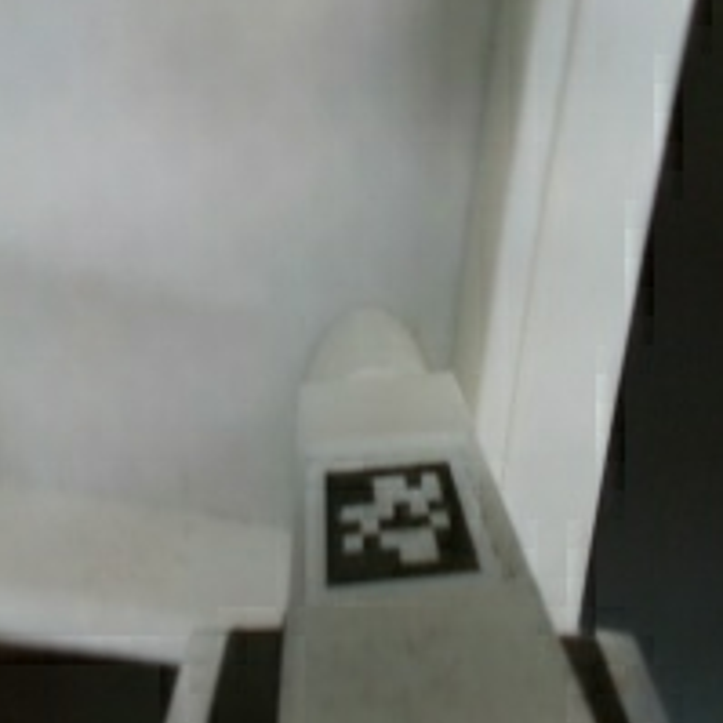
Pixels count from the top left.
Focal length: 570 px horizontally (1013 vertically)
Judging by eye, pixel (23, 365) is 137 millimetres from the camera.
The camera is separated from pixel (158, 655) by 122 millimetres.
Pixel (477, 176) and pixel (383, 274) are 25 millimetres apart.
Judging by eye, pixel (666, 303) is 142 millimetres from the camera.
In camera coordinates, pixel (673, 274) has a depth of 140 millimetres.
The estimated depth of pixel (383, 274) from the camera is 136 millimetres.
